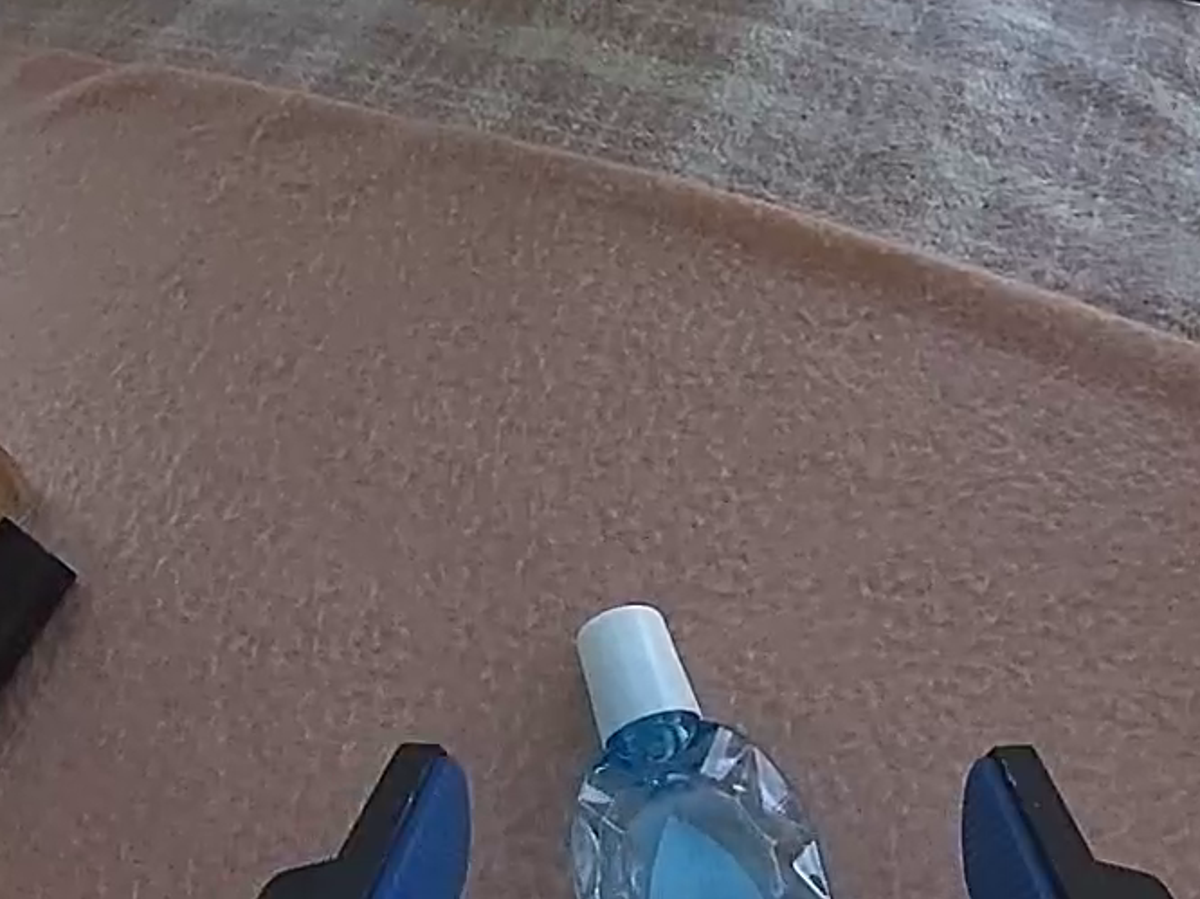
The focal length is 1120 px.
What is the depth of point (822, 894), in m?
0.130
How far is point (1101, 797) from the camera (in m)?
0.147
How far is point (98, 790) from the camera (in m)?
0.149
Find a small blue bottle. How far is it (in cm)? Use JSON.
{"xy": [690, 845], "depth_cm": 13.0}
